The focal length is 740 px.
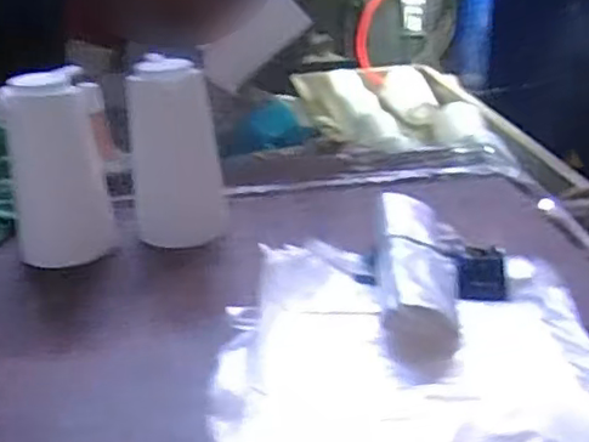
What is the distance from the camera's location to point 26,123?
936mm

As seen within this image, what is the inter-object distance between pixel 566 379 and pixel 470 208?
507 mm

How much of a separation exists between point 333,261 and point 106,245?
327 mm

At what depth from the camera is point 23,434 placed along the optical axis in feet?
2.229

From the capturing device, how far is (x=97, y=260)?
0.997 m

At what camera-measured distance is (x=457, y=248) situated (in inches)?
34.42

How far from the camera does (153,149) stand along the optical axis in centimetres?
101.1

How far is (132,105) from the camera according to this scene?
1002mm

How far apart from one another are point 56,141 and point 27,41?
1.685 meters

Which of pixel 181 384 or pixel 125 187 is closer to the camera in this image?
pixel 181 384

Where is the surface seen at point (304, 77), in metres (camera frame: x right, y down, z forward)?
(0.029, -0.436, 2.239)

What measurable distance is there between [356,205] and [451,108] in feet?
3.287

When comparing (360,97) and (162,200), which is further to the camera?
(360,97)

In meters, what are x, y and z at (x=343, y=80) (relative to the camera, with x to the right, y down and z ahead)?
(0.144, -0.415, 2.188)

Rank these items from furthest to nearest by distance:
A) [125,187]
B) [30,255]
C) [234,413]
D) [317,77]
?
[317,77] > [125,187] > [30,255] > [234,413]

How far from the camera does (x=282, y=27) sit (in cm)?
157.7

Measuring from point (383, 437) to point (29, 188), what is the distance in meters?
0.571

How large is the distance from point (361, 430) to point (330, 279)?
214mm

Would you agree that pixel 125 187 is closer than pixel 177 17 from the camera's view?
Yes

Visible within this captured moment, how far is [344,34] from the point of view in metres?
2.506

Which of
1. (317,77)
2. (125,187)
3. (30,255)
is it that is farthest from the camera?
(317,77)

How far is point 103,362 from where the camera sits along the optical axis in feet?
2.573

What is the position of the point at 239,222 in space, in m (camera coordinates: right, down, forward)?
(-0.084, 0.003, 1.128)
